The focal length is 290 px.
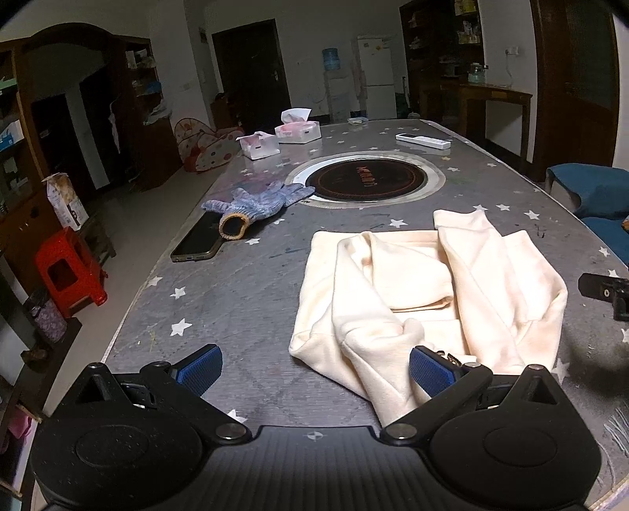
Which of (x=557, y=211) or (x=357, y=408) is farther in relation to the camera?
(x=557, y=211)

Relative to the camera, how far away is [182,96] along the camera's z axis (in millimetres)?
3230

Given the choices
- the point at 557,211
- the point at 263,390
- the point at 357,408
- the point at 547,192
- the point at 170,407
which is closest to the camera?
the point at 170,407

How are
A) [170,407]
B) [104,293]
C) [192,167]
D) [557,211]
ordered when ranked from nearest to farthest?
[170,407] → [557,211] → [104,293] → [192,167]

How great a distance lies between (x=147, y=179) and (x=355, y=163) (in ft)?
11.80

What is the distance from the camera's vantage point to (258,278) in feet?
1.09

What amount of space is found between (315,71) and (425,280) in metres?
4.95

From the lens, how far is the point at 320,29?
3.43m

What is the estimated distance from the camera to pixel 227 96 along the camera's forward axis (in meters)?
3.74

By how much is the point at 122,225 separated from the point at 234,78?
3.16 meters

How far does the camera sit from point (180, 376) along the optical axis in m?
0.10

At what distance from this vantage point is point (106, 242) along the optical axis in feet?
6.20

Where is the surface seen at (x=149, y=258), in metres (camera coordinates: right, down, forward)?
(-1.172, -0.129, 1.806)

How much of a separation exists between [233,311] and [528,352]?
27.9 cm

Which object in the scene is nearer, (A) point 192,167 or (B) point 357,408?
(B) point 357,408

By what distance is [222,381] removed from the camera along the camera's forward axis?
22.9cm

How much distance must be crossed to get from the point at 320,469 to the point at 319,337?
0.17 meters

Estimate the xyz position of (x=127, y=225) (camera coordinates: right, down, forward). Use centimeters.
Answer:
(-187.2, -50.6, 242.7)

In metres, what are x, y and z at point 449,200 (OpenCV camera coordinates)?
(0.210, -0.120, 0.418)

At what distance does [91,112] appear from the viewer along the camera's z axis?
116.63 inches

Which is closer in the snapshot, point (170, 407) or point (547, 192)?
point (170, 407)

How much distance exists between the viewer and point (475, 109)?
2487 mm

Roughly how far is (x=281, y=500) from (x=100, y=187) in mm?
5370
